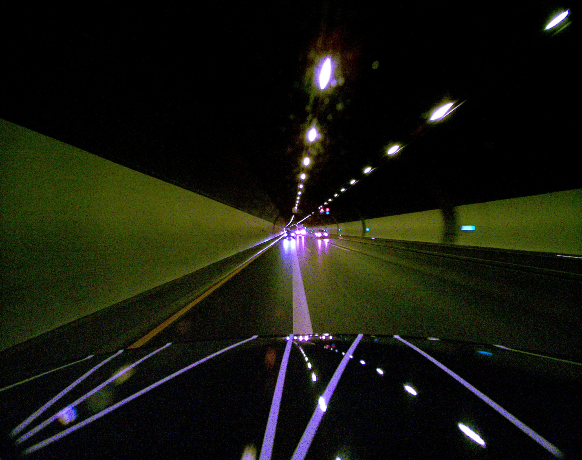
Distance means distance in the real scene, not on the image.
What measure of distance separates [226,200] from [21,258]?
28.9 ft

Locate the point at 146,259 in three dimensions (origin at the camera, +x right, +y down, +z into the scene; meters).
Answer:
(-3.85, 0.72, 5.39)

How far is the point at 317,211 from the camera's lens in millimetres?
50535

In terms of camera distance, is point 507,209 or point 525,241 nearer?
point 525,241

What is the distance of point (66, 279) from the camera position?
3.50 meters

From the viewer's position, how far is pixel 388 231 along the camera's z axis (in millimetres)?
27476

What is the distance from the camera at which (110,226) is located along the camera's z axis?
444cm

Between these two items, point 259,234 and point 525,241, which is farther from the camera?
point 259,234

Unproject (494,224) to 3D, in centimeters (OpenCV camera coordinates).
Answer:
(1291, -48, 1306)

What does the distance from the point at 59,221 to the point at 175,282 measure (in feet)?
11.0

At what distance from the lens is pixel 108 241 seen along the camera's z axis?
438 centimetres

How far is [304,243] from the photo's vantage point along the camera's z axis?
24.5 m

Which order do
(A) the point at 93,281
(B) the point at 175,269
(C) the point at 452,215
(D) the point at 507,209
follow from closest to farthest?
(A) the point at 93,281, (B) the point at 175,269, (D) the point at 507,209, (C) the point at 452,215

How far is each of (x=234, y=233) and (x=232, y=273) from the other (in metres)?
6.39

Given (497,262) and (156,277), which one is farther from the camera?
(497,262)

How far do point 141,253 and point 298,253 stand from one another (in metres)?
10.1

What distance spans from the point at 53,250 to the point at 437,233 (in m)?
22.4

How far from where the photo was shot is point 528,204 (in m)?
11.0

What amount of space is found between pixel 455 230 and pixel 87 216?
20806mm

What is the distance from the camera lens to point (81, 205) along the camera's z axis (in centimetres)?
382

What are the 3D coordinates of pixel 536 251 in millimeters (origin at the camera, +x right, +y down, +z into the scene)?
(12698, 1007, 10626)

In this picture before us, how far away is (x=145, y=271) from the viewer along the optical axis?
5.29m

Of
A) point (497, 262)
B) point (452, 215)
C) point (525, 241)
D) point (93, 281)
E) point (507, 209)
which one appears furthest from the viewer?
point (452, 215)
